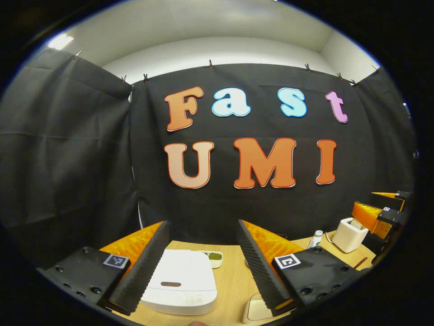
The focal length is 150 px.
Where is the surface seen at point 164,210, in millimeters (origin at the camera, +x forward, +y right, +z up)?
(935, -364, -385)

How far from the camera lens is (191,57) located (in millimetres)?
931

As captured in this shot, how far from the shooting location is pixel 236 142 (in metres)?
0.813

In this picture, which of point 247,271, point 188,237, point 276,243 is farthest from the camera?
point 188,237

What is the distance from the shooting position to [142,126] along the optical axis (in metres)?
0.955

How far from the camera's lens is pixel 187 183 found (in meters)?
0.889

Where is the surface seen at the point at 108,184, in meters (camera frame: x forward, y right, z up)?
(0.700, -0.662, -0.150)

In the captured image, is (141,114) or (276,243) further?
(141,114)

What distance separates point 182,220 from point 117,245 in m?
0.918

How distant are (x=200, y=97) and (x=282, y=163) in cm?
69.4

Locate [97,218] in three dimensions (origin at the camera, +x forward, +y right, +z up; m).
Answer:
(0.550, -0.667, -0.363)

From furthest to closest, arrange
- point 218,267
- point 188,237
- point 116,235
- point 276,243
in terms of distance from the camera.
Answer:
point 188,237 > point 116,235 > point 218,267 > point 276,243

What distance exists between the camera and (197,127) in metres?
0.871

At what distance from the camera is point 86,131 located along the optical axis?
55.0 centimetres

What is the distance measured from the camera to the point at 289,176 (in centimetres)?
75.7

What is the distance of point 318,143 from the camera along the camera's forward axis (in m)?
0.722

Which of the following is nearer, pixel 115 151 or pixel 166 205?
pixel 115 151

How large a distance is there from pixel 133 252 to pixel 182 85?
1115 mm

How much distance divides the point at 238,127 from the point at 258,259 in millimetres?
809

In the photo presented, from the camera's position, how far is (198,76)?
34.62 inches

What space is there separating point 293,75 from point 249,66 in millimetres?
334

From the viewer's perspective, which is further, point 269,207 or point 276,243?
point 269,207

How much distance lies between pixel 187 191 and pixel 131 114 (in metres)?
0.826
